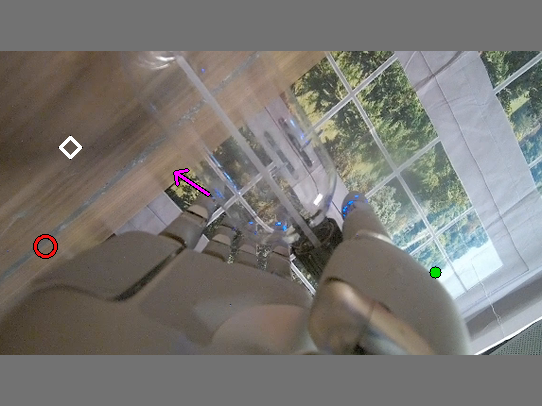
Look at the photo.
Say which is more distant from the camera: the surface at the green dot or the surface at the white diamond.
The surface at the green dot.
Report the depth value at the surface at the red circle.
24.4 cm.
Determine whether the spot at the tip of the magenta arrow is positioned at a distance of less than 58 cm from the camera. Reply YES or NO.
YES.
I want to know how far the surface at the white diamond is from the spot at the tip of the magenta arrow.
27.2 cm.
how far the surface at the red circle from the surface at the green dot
77.0 cm.
